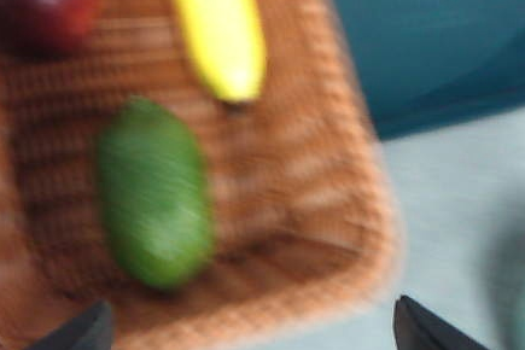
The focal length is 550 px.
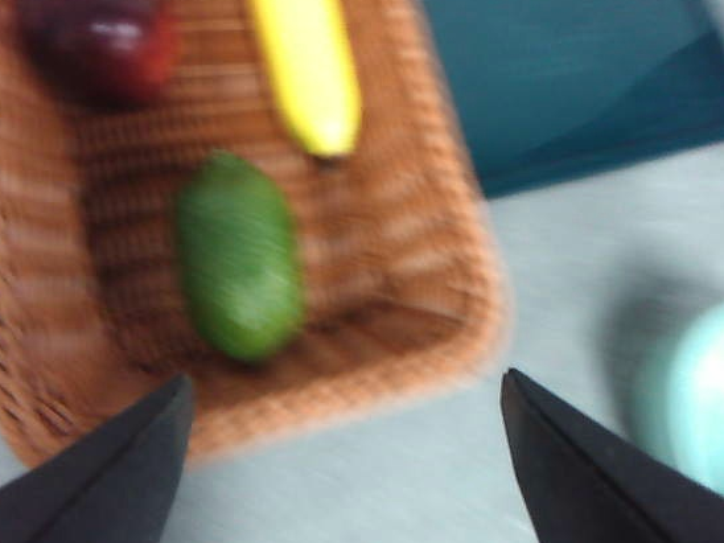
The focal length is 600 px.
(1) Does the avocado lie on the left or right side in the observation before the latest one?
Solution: left
